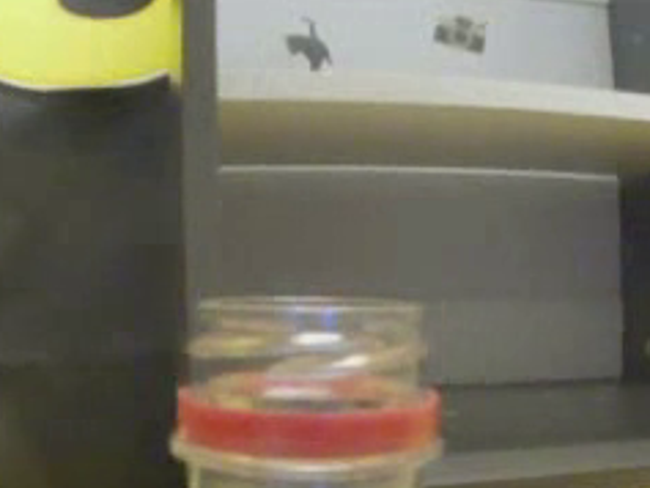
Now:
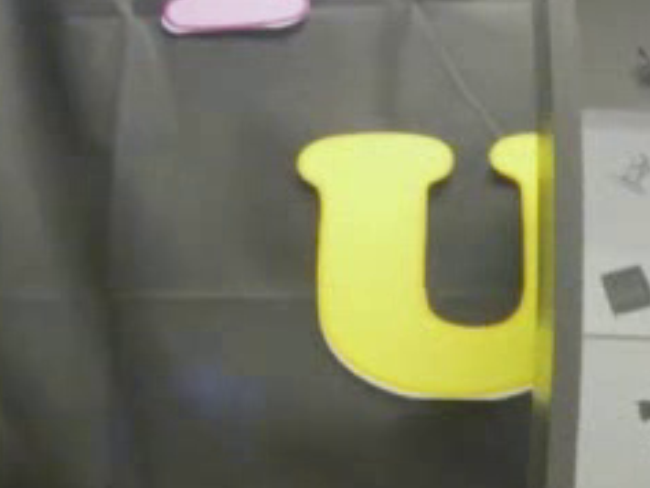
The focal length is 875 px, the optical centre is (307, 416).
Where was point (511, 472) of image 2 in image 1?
[151, 164]
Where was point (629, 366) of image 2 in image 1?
[272, 3]
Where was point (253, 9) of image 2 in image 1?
out of view
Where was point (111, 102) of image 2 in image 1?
out of view
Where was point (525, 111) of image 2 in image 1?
out of view
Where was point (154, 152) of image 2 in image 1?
out of view
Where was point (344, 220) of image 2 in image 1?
out of view
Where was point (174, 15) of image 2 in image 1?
out of view
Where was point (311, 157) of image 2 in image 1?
out of view
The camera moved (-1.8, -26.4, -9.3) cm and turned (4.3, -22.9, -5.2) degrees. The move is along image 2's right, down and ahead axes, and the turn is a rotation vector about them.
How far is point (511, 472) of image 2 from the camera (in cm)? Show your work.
In image 1: (151, 164)
Lens distortion: too large to triangulate
Depth by eye ≈ 87.8 cm
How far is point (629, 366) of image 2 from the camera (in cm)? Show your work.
In image 1: (272, 3)
Lens distortion: too large to triangulate
Depth by eye ≈ 71.1 cm
